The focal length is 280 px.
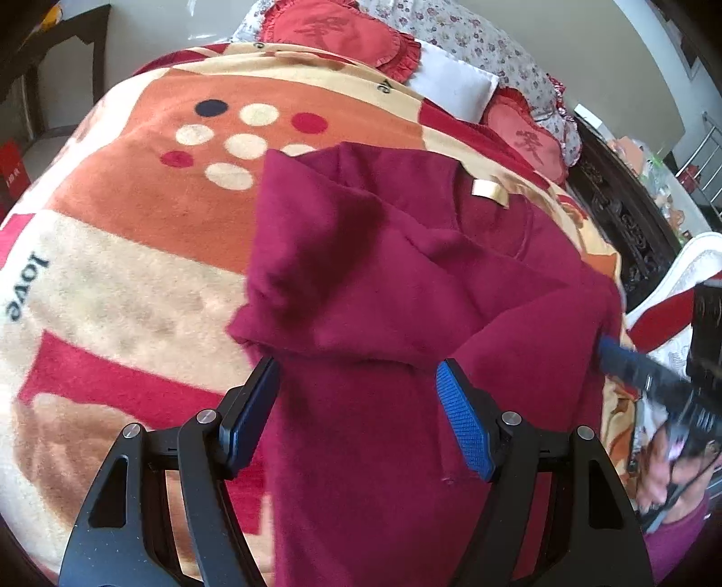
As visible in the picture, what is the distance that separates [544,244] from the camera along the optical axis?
0.863 feet

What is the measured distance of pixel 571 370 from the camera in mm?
122

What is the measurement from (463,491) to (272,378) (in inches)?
5.66

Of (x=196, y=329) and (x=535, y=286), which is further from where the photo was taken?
(x=535, y=286)

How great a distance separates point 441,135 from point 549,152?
732 mm

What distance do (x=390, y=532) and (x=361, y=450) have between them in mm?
56

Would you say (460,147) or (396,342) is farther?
(460,147)

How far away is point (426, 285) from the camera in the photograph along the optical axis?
20.8 cm

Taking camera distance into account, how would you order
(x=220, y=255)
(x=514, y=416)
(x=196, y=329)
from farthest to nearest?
(x=220, y=255) > (x=196, y=329) > (x=514, y=416)

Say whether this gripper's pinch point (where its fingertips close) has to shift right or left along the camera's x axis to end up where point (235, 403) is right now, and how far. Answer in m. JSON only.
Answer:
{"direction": "left", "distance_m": 0.039}

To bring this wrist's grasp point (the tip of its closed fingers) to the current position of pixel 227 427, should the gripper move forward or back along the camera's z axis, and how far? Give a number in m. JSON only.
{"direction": "back", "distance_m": 0.063}

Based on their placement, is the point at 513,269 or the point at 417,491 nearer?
the point at 417,491

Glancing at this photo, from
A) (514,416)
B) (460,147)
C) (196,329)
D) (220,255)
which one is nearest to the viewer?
(514,416)

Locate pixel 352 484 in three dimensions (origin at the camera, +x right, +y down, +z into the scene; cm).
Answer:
(-0.2, 10.1, 12.4)

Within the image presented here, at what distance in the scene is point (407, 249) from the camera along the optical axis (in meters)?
0.214

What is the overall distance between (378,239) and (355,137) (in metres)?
0.113

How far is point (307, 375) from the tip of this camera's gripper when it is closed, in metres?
0.030

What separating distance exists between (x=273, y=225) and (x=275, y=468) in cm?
14.1

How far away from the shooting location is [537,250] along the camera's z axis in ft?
0.851

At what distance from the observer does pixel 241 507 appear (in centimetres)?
10.5

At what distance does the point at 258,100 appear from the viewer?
0.716 feet

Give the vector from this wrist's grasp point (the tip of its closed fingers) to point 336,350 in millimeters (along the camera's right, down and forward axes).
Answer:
(-11, -4, 22)

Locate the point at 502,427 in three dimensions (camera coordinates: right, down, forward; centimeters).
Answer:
(4.4, 4.0, 6.8)

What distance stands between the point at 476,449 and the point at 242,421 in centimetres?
7.0

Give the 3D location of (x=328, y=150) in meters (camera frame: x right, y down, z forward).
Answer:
(-0.024, -0.123, 0.212)

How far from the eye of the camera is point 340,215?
0.183 meters

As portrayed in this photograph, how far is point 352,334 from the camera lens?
16.0 centimetres
